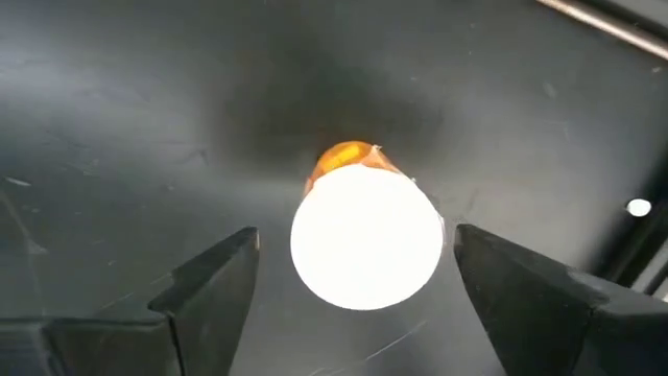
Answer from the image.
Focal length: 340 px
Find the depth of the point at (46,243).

0.178 m

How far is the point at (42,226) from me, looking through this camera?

0.175 m

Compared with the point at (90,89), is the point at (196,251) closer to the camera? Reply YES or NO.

NO

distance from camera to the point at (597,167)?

0.160 m

